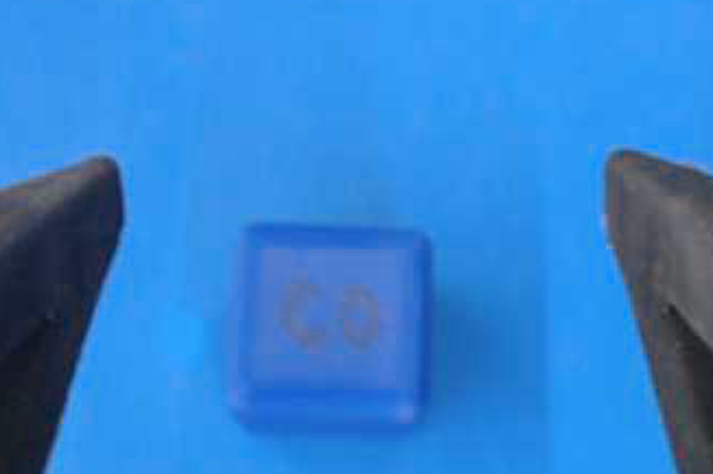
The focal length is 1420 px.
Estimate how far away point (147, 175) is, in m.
0.333
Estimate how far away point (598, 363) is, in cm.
32.6
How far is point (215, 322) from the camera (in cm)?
32.4
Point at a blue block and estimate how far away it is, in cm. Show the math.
Pixel: (331, 324)
Endpoints: (328, 423), (334, 226)
Apparent size = sqrt((334 - 328)^2 + (423 - 226)^2) = 197 px
Actual size: about 3.9 cm
Distance = focal length * actual size / apparent size = 1420 * 3.9 / 197 = 28.1 cm
